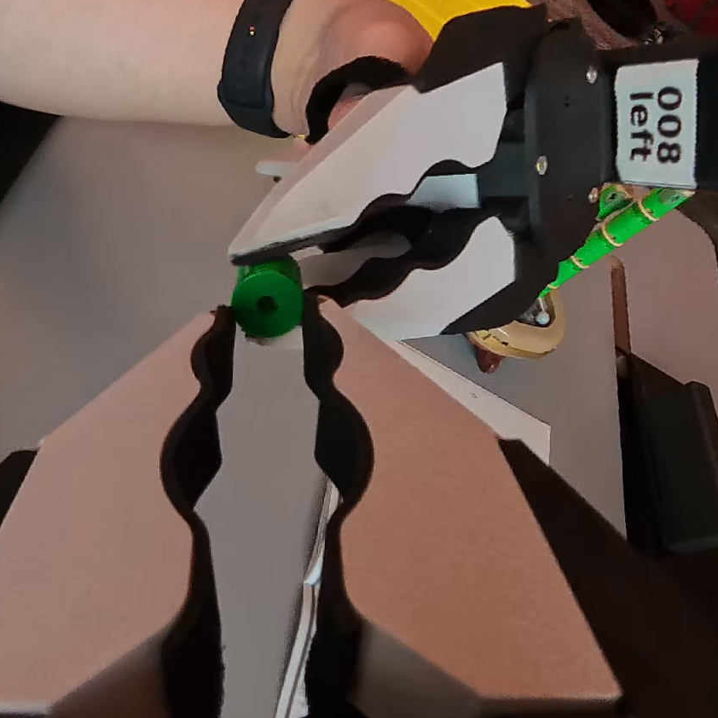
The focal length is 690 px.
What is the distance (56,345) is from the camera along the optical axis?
35.5 centimetres

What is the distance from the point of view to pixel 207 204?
46.3 cm

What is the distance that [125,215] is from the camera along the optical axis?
0.420 metres

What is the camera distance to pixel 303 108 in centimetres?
29.4

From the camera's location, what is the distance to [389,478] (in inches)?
3.57

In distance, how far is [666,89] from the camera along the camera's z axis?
23.0 cm

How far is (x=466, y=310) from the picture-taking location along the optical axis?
0.210 metres

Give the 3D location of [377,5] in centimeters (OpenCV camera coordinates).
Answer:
(0.4, -13.7, 27.2)

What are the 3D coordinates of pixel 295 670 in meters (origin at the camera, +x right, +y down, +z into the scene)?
(-0.036, 0.162, 0.353)

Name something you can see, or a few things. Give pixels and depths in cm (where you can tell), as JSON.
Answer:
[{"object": "black box", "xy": [680, 466], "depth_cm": 58.0}, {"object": "tape roll", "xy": [520, 338]}]

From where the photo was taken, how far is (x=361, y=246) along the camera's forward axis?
226 mm
